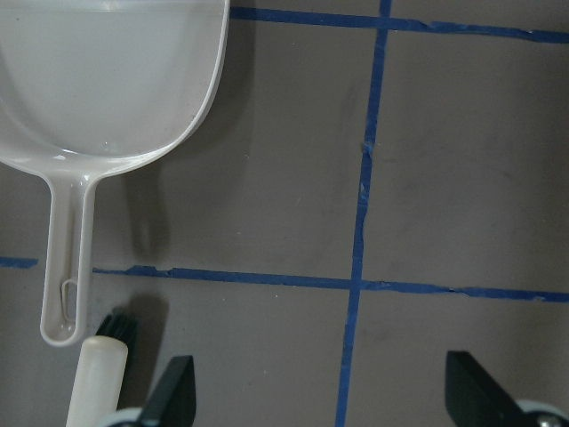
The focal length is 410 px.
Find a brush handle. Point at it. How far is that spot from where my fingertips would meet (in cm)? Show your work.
Where the fingertips would meet: pixel (316, 362), depth ≈ 16.0 cm
Brush handle: pixel (101, 364), depth ≈ 36.7 cm
Ahead = object depth − fingertip depth = 36.7 − 16.0 = 20.7 cm
Right of the fingertips ≈ -17.6 cm
Down from the fingertips ≈ 7.6 cm
Distance = √(ahead² + right² + down²) = √(20.7² + (-17.6)² + 7.6²) = 28.2 cm
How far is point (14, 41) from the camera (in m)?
0.379
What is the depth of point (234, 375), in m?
0.427
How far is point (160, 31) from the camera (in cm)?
37.7
